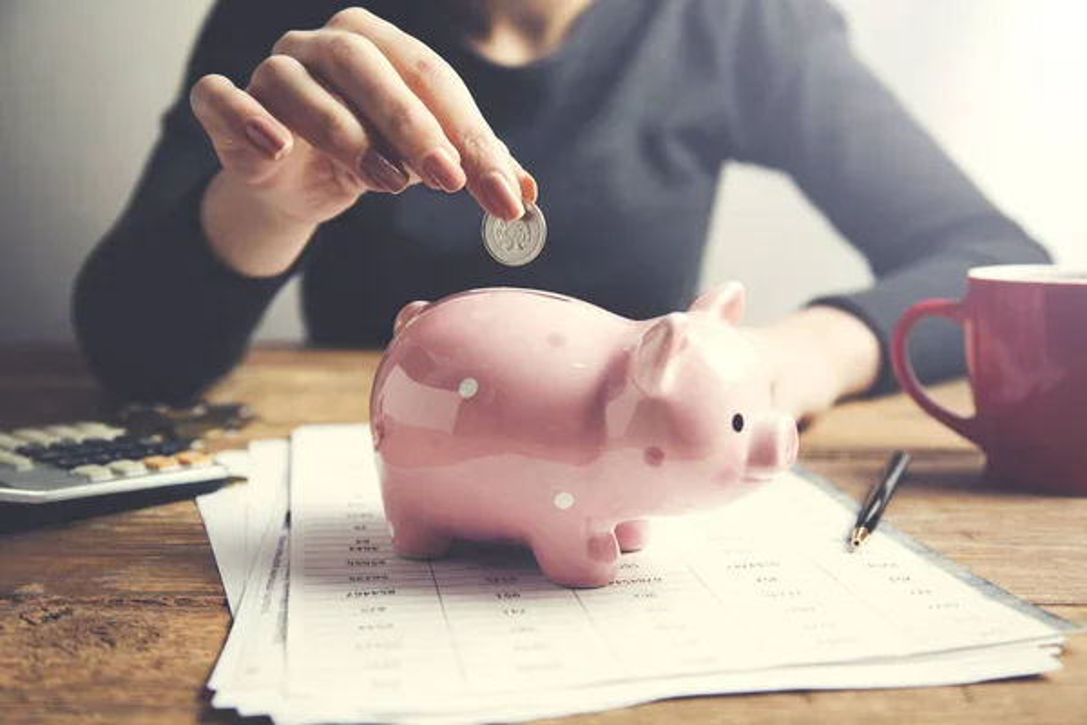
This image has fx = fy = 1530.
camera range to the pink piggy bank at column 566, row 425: 502 mm
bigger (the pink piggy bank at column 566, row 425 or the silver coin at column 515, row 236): the pink piggy bank
